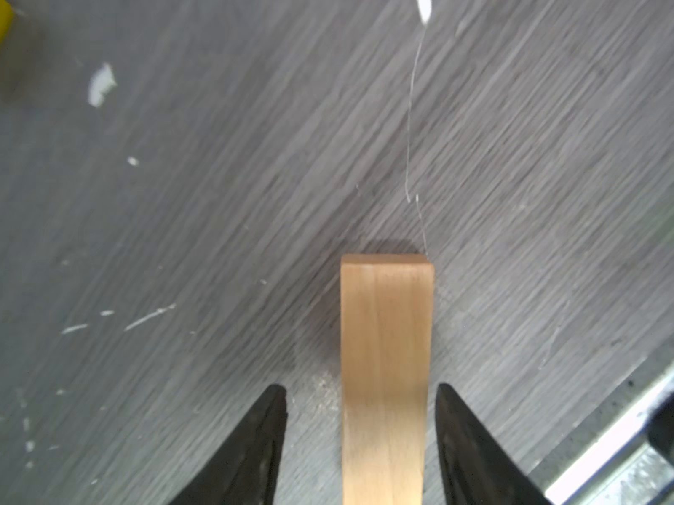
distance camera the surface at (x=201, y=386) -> The surface at (x=201, y=386) lies at roughly 0.11 m from the camera.
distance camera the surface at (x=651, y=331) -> The surface at (x=651, y=331) lies at roughly 0.10 m from the camera.
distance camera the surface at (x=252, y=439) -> The surface at (x=252, y=439) lies at roughly 0.07 m from the camera.
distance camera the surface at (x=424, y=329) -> The surface at (x=424, y=329) lies at roughly 0.09 m from the camera.
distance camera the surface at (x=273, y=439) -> The surface at (x=273, y=439) lies at roughly 0.09 m from the camera.
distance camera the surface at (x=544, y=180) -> The surface at (x=544, y=180) lies at roughly 0.09 m from the camera.
